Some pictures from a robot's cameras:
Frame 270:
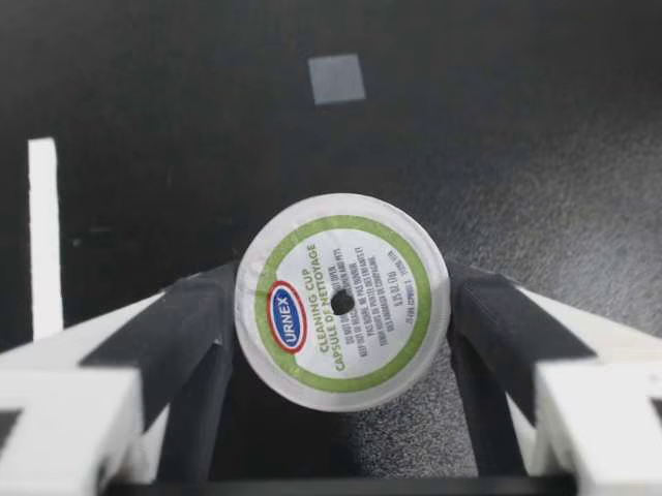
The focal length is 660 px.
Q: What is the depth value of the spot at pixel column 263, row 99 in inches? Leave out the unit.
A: 9.0
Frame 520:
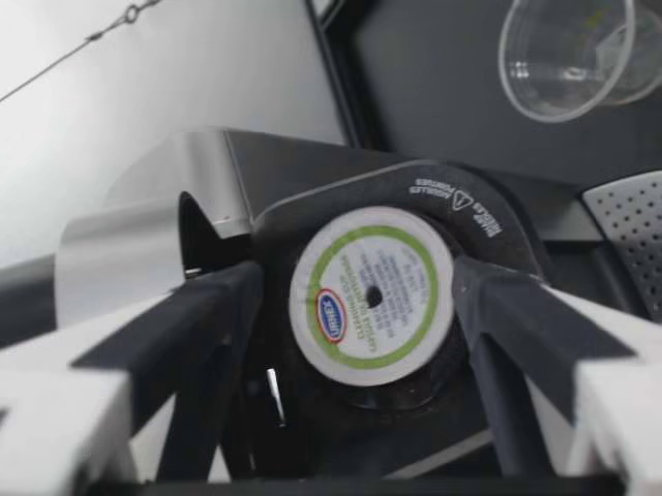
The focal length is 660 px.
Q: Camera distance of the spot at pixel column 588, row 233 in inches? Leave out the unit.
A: 15.4
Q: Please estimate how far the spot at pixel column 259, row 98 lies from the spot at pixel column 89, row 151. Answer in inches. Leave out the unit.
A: 7.0
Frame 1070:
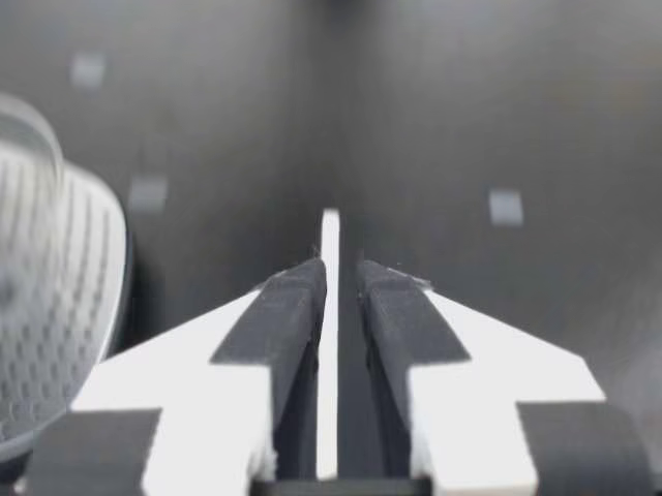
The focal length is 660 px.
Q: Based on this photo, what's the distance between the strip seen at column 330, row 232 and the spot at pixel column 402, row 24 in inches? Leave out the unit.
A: 7.1
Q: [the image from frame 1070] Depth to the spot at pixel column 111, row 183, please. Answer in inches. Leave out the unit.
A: 15.0
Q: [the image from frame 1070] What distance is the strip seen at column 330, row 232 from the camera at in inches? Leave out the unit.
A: 14.8
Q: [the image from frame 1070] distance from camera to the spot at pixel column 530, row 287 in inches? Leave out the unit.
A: 14.5
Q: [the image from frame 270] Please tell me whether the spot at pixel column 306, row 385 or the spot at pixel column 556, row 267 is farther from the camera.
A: spot at pixel column 556, row 267
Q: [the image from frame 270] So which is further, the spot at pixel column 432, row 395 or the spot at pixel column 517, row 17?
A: spot at pixel column 517, row 17
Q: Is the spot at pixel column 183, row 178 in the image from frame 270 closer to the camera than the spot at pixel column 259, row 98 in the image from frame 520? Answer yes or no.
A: Yes
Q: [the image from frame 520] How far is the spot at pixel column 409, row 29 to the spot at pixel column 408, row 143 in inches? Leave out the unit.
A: 3.9
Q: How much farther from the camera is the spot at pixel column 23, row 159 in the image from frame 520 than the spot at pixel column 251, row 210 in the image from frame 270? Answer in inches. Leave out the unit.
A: 13.7
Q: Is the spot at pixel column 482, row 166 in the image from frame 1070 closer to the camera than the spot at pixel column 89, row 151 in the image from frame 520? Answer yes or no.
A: Yes
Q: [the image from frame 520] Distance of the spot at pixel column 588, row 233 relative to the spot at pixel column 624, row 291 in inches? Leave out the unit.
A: 1.6
